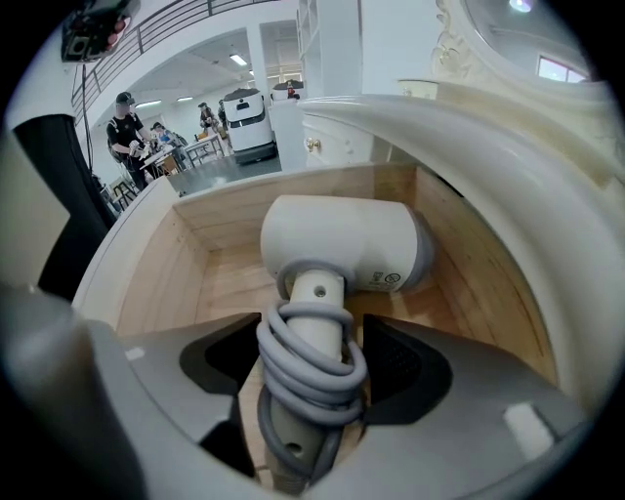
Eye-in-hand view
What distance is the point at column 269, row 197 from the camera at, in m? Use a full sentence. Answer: The point at column 269, row 197 has a depth from the camera of 0.130 m.
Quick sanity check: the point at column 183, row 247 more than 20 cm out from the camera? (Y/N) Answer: N
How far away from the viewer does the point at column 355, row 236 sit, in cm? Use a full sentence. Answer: From where the picture was taken, the point at column 355, row 236 is about 8.7 cm away.
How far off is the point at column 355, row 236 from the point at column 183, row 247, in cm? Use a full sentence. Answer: The segment joining the point at column 183, row 247 and the point at column 355, row 236 has a length of 16.3 cm.
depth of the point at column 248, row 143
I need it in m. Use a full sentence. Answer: In this image, the depth of the point at column 248, row 143 is roughly 1.723 m.
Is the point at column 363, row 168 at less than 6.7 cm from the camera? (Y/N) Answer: N
